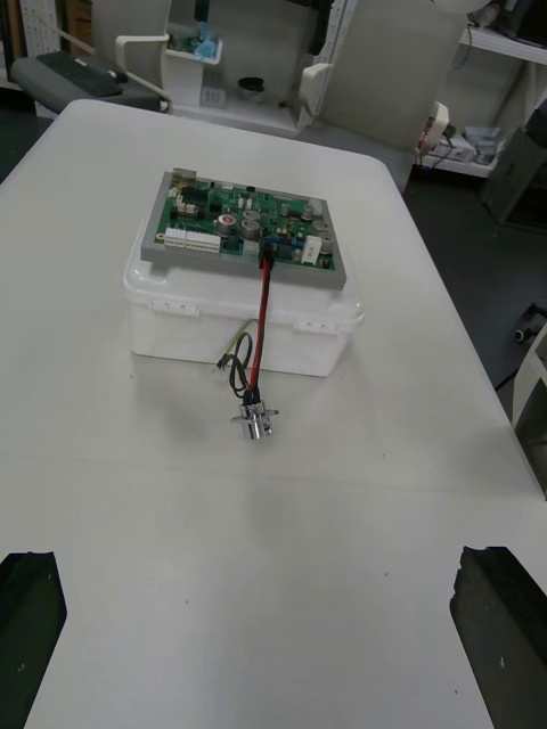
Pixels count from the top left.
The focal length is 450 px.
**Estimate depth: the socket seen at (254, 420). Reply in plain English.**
Around 0.39 metres.

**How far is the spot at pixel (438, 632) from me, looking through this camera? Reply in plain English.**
Roughly 0.37 metres.

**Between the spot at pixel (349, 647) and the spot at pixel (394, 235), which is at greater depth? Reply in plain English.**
I think the spot at pixel (394, 235).

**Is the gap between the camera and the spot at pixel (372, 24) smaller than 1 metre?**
No.

